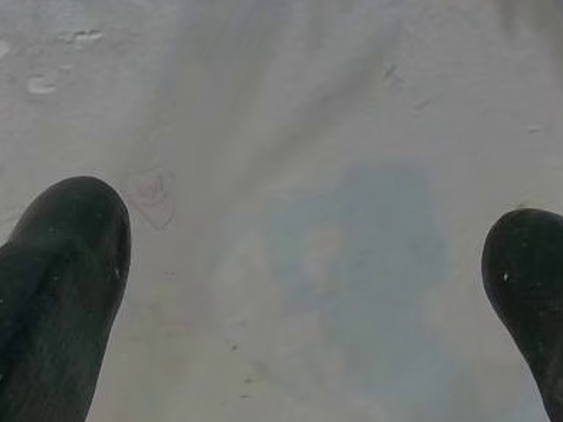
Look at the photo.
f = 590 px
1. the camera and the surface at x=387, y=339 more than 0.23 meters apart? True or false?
true
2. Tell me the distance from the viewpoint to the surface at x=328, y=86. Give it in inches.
approx. 12.2 inches
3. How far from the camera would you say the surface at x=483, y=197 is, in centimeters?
approx. 37.8 centimeters
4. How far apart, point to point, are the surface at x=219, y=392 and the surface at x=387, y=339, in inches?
approx. 5.2 inches
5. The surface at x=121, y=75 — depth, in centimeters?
approx. 28.6 centimeters
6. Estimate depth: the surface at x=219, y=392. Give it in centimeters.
approx. 43.9 centimeters
